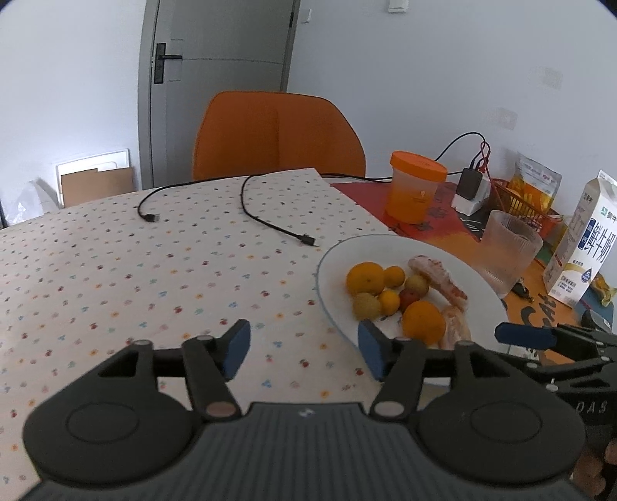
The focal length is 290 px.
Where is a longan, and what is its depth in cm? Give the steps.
Pixel: (366, 305)
Endpoints: (351, 306), (380, 306)
Span in pixels = 380 - 351 = 29 px
Physical span ≈ 2.6 cm
Depth = focal length · physical span / span in pixels = 290 · 2.6 / 29 = 26.0 cm
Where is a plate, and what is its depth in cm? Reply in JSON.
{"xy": [478, 285], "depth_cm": 28.2}
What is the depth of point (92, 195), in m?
1.199
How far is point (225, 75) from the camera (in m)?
1.298
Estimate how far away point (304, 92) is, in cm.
137.7
